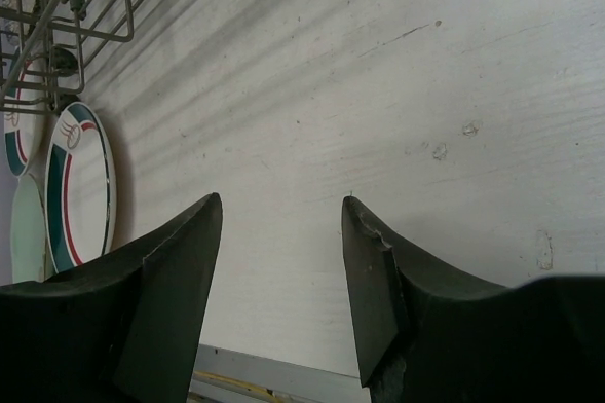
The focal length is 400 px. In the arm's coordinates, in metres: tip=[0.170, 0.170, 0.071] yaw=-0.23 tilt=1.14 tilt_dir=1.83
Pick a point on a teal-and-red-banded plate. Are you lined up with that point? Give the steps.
Teal-and-red-banded plate: pixel (79, 186)
Going straight down, the gripper lands at: (374, 202)
Offset right in the picture ≈ -0.392 m
Offset up in the picture ≈ 0.002 m
Picture right, in the arm's axes = (cos(yaw), sin(yaw)) = (cos(-0.23), sin(-0.23)) = (0.974, -0.228)
Picture up, in the arm's axes = (-sin(yaw), cos(yaw)) = (0.228, 0.974)
Move = offset right × picture right + offset up × picture up = -0.392 × (0.974, -0.228) + 0.002 × (0.228, 0.974) = (-0.381, 0.091) m
Target = tip + move = (0.170, 0.170) + (-0.381, 0.091) = (-0.211, 0.261) m
Distance to move = √((-0.381)² + 0.091²) = 0.392 m
Lined up (within 0.02 m)? 0.392 ≥ 0.02, so no
